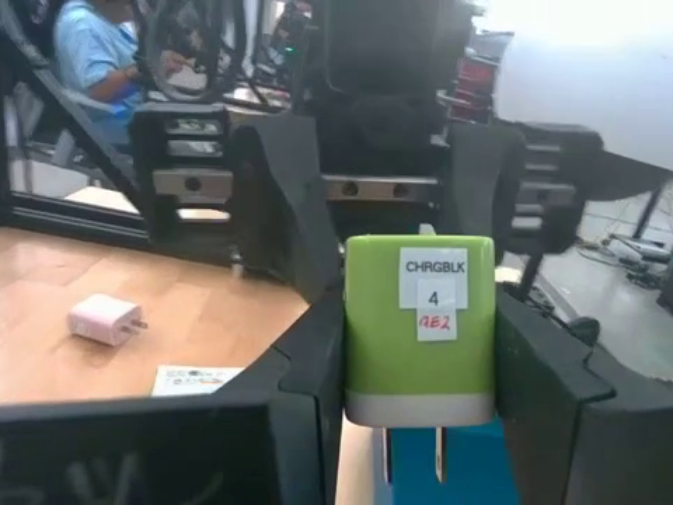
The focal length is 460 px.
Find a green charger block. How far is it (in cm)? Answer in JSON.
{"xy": [418, 275], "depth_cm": 9.2}
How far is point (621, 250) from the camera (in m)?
4.102
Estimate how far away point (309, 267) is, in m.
0.131
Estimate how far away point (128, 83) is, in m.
1.688
